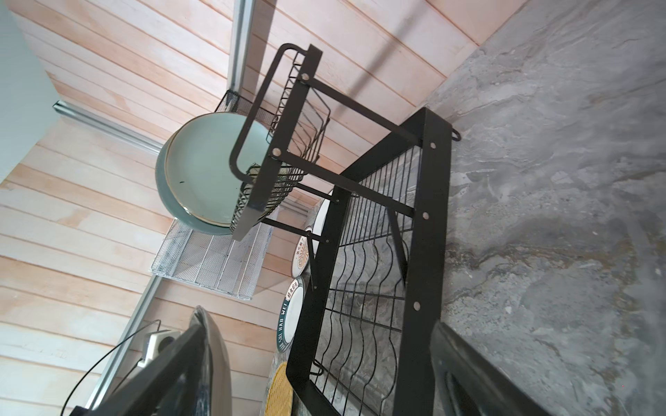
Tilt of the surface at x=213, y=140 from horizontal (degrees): 73
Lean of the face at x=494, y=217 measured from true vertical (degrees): 90
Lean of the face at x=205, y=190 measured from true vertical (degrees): 7
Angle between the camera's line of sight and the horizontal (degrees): 21
